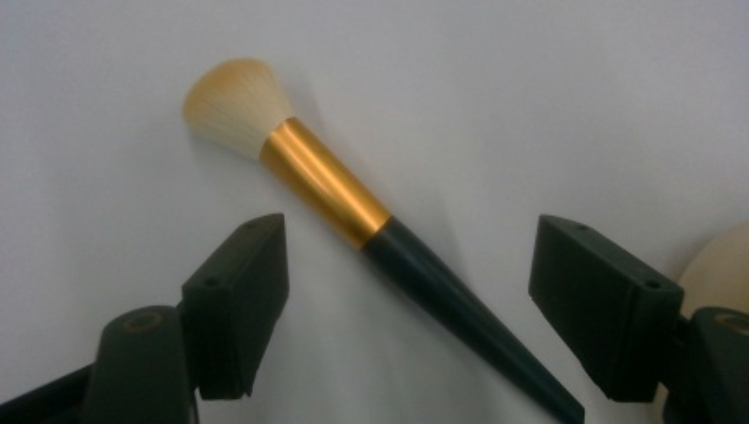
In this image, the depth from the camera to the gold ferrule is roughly 122 mm.
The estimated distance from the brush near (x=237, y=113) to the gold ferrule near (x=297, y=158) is 23 mm.
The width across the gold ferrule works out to 17 mm.
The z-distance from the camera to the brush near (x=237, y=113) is 119 mm.
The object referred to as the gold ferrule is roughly 46 mm long.
